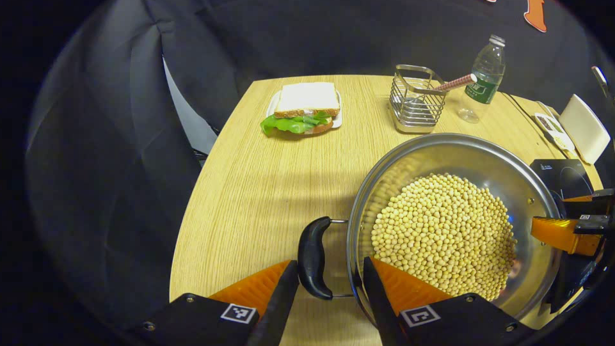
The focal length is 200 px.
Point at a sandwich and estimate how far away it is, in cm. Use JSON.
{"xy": [308, 107], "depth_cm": 29.9}
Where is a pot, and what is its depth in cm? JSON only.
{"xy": [455, 153], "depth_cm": 22.0}
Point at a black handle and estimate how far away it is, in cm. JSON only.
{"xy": [311, 246], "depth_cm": 14.8}
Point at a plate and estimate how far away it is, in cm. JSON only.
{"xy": [336, 121], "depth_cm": 32.9}
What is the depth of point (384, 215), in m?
0.217
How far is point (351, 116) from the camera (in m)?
0.357
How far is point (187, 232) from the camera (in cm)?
21.3
